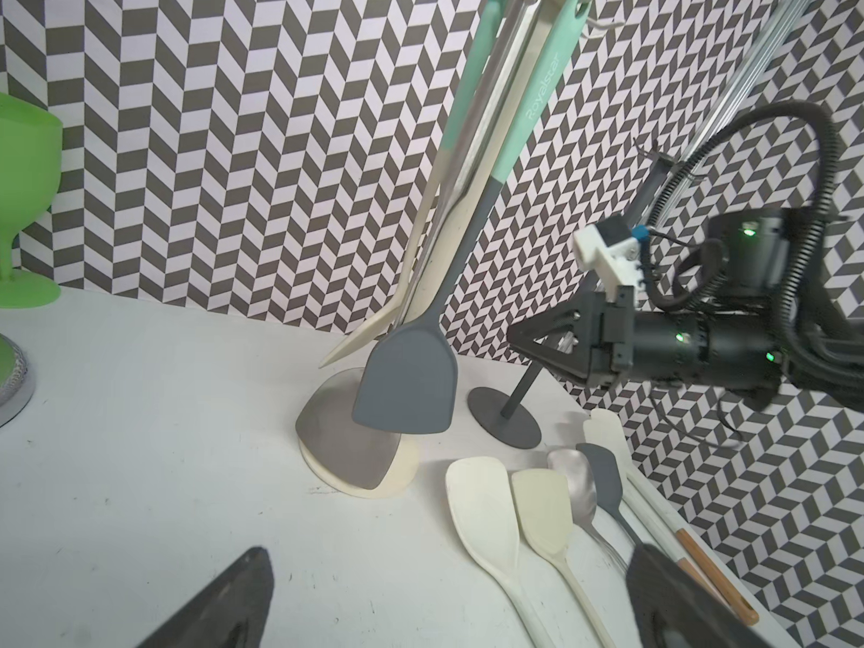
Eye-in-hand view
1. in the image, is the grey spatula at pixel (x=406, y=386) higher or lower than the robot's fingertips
higher
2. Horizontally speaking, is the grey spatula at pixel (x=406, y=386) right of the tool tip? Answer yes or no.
no
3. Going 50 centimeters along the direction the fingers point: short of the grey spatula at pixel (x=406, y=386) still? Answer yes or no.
no
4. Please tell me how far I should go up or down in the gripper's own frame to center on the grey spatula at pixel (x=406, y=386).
down 9.3 centimeters
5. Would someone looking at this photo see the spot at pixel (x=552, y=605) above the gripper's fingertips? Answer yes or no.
no
